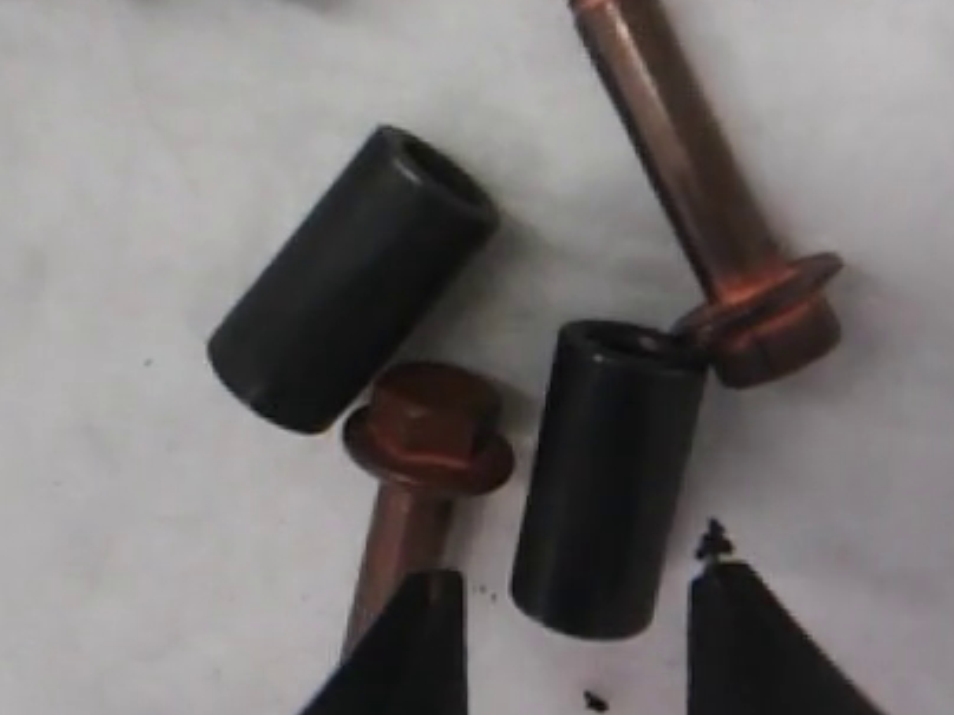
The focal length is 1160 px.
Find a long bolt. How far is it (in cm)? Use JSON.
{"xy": [648, 71], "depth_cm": 12.5}
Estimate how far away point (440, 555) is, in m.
0.146
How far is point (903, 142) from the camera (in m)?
0.135
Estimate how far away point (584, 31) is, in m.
0.128
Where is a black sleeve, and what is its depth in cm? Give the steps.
Pixel: (605, 463)
Edges: (576, 635), (638, 327)
Apparent size = √((638 - 576)² + (635 - 327)²) = 314 px
Real size ≈ 3.6 cm
Distance = focal length × real size / apparent size = 1160 × 3.6 / 314 = 13.3 cm
